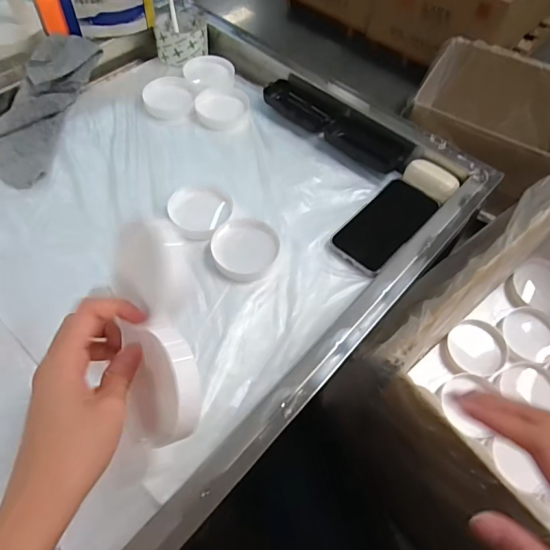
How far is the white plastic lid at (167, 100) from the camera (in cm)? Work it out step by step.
Edge pixels: (142, 97), (193, 97)
Real span ≈ 7.7 cm
Apparent span = 193 − 142 = 51 px
Focal length ≈ 430 px
Distance from the camera = focal length × real span / apparent span = 430 × 7.7 / 51 = 64.9 cm
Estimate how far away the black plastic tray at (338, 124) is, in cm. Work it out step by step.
Edge pixels: (267, 85), (405, 164)
Real span ≈ 22.7 cm
Apparent span = √((405 − 267)² + (164 − 85)²) = 159 px
Distance from the camera = focal length × real span / apparent span = 430 × 22.7 / 159 = 61.4 cm
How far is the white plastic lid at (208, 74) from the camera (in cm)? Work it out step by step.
Edge pixels: (182, 72), (234, 71)
Real span ≈ 8.1 cm
Apparent span = √((234 − 182)² + (72 − 71)²) = 52 px
Distance from the camera = focal length × real span / apparent span = 430 × 8.1 / 52 = 67.0 cm
